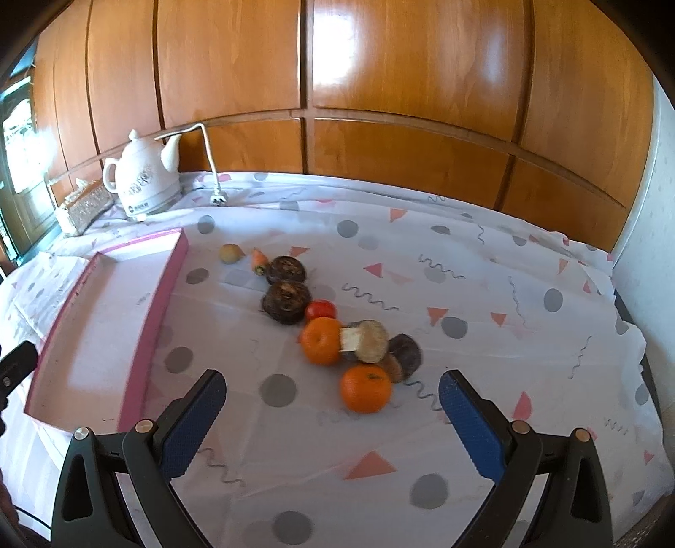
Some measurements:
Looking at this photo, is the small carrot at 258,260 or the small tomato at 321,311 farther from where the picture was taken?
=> the small carrot
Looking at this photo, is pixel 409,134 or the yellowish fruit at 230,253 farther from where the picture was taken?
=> pixel 409,134
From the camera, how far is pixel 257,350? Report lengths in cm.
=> about 23.2 cm
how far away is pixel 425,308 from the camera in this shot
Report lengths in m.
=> about 0.278 m
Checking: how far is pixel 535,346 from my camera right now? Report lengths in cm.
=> about 23.3 cm
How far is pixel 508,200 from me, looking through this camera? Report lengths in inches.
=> about 15.8 in
